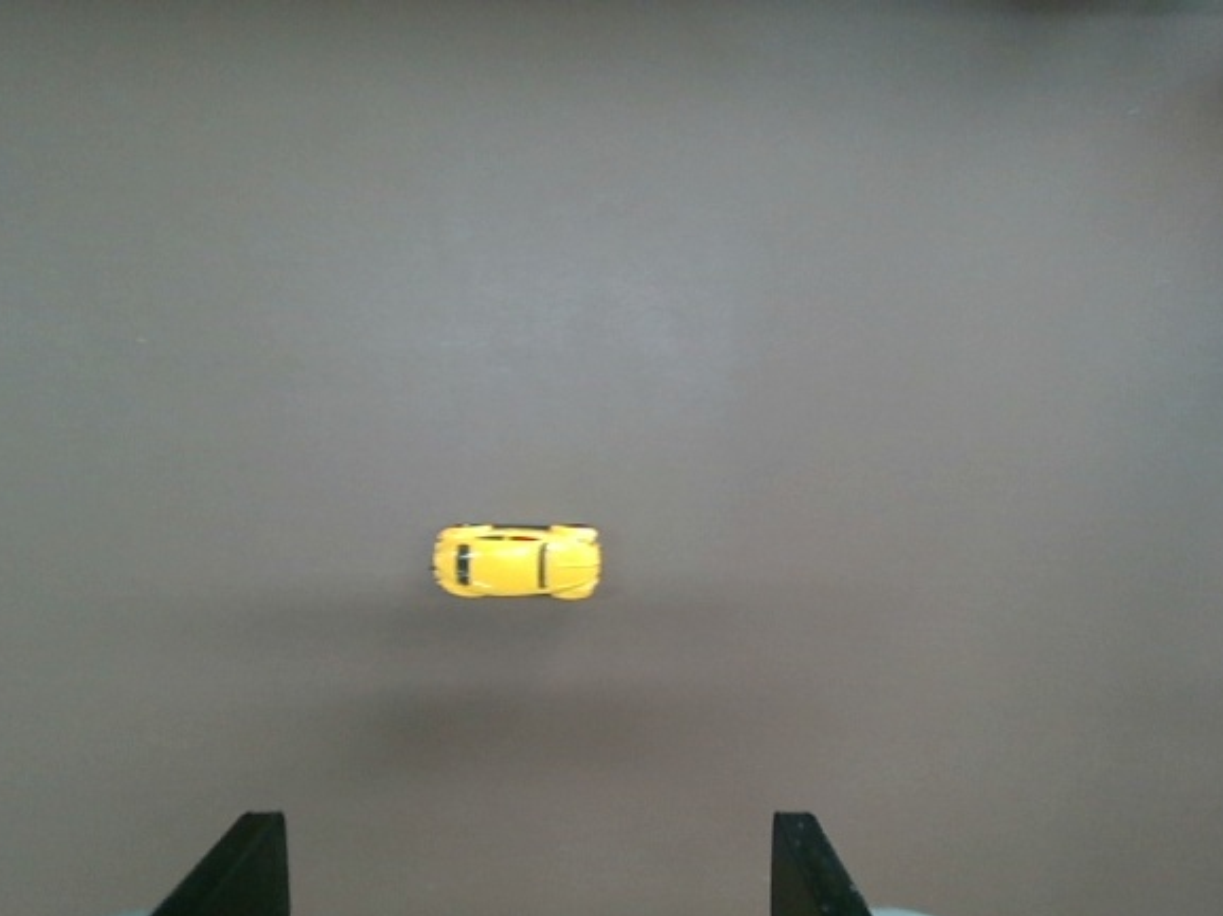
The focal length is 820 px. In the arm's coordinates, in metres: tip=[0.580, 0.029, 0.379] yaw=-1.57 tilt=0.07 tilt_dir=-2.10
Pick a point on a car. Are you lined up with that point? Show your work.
Car: pixel (516, 565)
Spot straight below the gripper: (534, 548)
Offset right in the image ≈ -0.011 m
Offset up in the image ≈ -0.010 m
Image right, in the arm's axes = (cos(yaw), sin(yaw)) = (cos(-1.57), sin(-1.57)) = (0.001, -1.000)
Image up, in the arm's axes = (-sin(yaw), cos(yaw)) = (1.000, 0.001)
Move = offset right × image right + offset up × image up = -0.011 × (0.001, -1.000) + (-0.010) × (1.000, 0.001) = (-0.010, 0.011) m
New position = tip + move = (0.580, 0.029) + (-0.010, 0.011) = (0.570, 0.040) m
Distance to move = √((-0.010)² + 0.011²) = 0.015 m
Lined up (within 0.02 m)? 0.015 < 0.02, so yes
